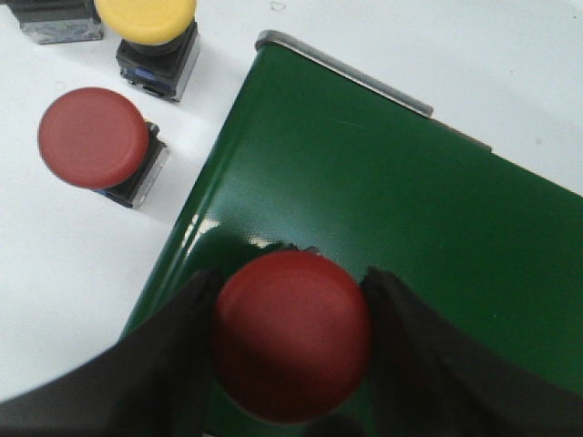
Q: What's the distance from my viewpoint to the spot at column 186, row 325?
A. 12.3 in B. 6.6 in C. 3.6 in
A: C. 3.6 in
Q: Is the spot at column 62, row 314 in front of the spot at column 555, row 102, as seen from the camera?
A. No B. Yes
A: B. Yes
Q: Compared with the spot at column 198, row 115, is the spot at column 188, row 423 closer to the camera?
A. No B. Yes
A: B. Yes
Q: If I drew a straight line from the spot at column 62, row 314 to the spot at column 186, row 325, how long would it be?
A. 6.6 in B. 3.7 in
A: A. 6.6 in
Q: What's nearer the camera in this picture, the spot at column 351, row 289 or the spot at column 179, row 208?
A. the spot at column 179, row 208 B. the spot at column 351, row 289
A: B. the spot at column 351, row 289
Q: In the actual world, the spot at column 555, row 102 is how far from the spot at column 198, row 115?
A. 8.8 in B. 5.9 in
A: A. 8.8 in
